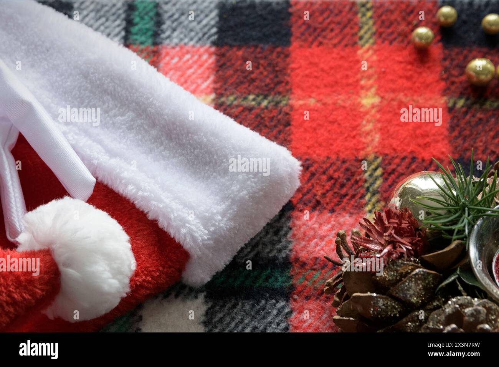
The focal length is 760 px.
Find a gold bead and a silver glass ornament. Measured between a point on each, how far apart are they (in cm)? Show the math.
Gold bead: pixel (480, 71), depth: about 40.2 cm
Silver glass ornament: pixel (417, 190), depth: about 32.9 cm
Gap in the image plane: about 7.9 cm
Depth gap = 40.2 - 32.9 = 7.3 cm
Total distance = sqrt(gap in the image plane^2 + depth gap^2) = sqrt(7.9^2 + 7.3^2) = 10.8 cm
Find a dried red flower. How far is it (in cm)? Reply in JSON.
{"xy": [392, 235], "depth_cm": 30.4}
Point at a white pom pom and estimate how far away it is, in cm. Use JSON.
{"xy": [81, 256], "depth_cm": 31.4}
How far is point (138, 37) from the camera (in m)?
0.429
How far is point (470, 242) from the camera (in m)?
0.295
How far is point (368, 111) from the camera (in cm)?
40.8
